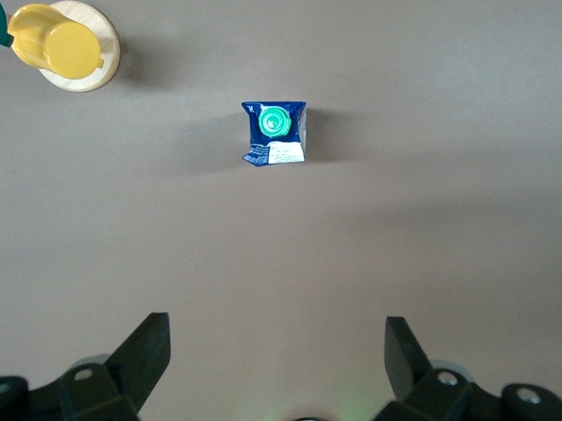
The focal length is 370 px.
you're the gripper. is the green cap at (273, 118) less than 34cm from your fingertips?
Yes
